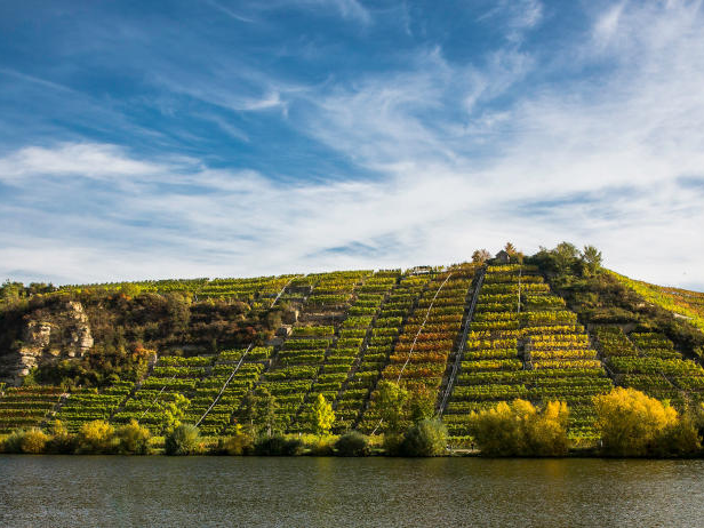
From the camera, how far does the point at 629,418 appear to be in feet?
209

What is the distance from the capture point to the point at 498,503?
40550 millimetres

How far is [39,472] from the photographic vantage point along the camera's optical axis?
60114 mm

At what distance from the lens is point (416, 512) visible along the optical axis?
1523 inches

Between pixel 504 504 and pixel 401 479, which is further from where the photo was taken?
pixel 401 479

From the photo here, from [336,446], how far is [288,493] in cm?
2653

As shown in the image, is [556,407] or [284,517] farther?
[556,407]

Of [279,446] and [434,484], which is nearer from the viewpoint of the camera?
[434,484]

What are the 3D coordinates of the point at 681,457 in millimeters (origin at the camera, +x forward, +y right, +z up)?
(64257, 27673, -16253)

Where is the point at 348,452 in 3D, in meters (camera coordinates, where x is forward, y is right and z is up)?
(72.18, -0.32, -17.44)

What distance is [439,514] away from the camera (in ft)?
124

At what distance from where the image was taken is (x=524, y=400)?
71513 millimetres

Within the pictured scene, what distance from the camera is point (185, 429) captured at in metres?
76.6

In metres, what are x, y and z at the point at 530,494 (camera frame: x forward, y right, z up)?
(43.18, 10.03, -12.89)

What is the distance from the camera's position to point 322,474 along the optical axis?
55613 mm

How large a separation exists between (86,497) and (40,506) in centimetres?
370

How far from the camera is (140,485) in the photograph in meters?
51.6

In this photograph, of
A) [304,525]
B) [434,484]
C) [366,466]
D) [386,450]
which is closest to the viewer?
[304,525]

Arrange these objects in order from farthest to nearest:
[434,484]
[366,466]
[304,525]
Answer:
[366,466] → [434,484] → [304,525]

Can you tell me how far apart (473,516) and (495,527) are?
2.94 m

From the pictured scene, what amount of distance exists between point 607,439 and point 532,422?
6519 millimetres

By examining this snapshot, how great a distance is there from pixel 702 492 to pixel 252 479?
28786 mm

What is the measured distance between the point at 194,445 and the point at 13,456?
1823cm
